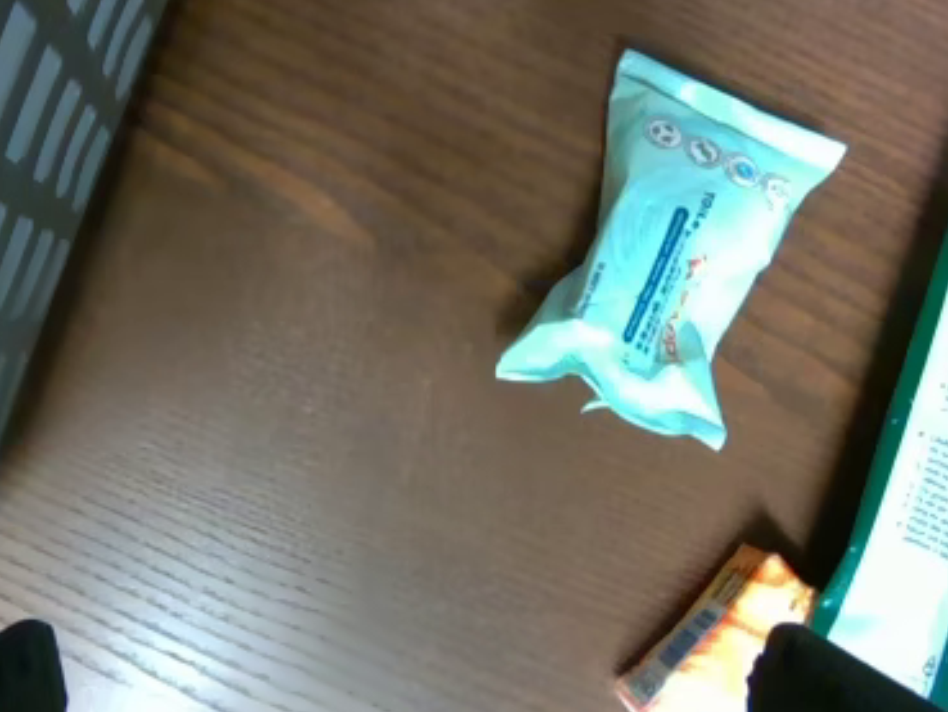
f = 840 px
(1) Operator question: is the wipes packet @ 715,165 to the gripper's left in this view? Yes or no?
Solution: no
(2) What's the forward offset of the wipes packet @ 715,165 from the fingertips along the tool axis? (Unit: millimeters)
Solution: 218 millimeters
